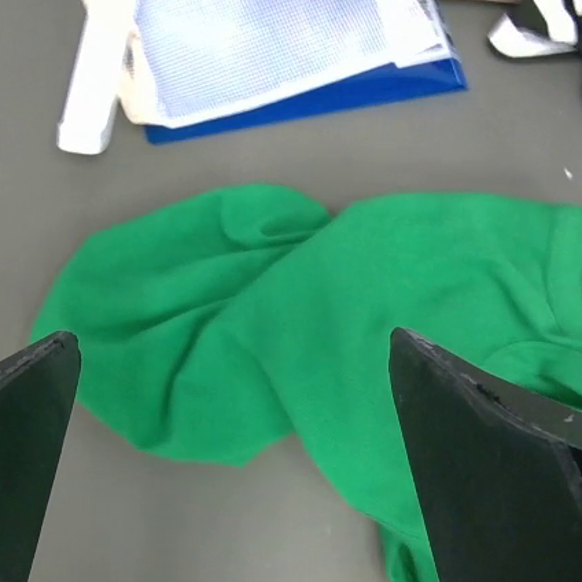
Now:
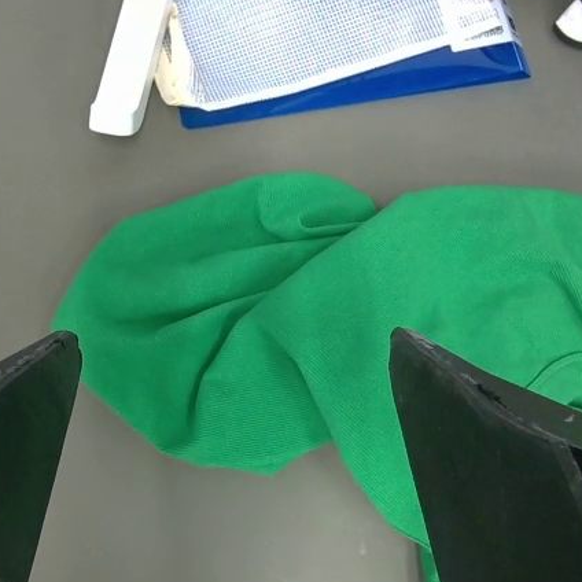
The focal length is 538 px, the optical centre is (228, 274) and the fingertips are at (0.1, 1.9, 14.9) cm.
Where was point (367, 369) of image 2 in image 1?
[324, 366]
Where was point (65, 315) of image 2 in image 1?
[42, 325]
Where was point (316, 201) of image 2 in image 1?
[274, 210]
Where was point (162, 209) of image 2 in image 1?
[131, 222]
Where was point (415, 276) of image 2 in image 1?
[367, 278]
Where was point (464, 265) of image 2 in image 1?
[411, 267]
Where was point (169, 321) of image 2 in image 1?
[141, 328]
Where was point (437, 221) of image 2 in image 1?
[385, 227]
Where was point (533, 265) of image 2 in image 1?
[472, 264]
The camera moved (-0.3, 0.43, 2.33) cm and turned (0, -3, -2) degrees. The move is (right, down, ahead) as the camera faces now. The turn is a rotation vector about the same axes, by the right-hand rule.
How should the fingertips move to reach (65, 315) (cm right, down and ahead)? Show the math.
In image 1: (42, 325)
Lens distortion: small
Without the rotation = (42, 325) rotated by (0, 3, 2) degrees = (71, 318)
Disparity in x = 71 - 65 = 6 px, too small to triangulate
Depth ≈ 30.7 cm
Right of the camera = (x - centre x) · depth / focal length = (65 - 228) · 30.7 / 538 = -9.3 cm
Down from the camera = (y - centre y) · depth / focal length = (315 - 274) · 30.7 / 538 = 2.3 cm
Offset = (right, down, depth) - fingertips = (-9.3, 2.3, 30.7) - (0.1, 1.9, 14.9) = (-9.4, 0.4, 15.8) cm
Would the fingertips close on that exact spot? no
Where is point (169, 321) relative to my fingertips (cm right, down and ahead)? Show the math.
In image 1: (141, 328)
Lens distortion: small
Without the rotation = (141, 328) rotated by (0, 3, 2) degrees = (168, 325)
Disparity in y = 325 - 321 = 4 px, too small to triangulate
Depth ≈ 31.2 cm
Right of the camera = (x - centre x) · depth / focal length = (169 - 228) · 31.2 / 538 = -3.4 cm
Down from the camera = (y - centre y) · depth / focal length = (321 - 274) · 31.2 / 538 = 2.7 cm
Offset = (right, down, depth) - fingertips = (-3.4, 2.7, 31.2) - (0.1, 1.9, 14.9) = (-3.5, 0.8, 16.3) cm
Would the fingertips close on that exact spot? no
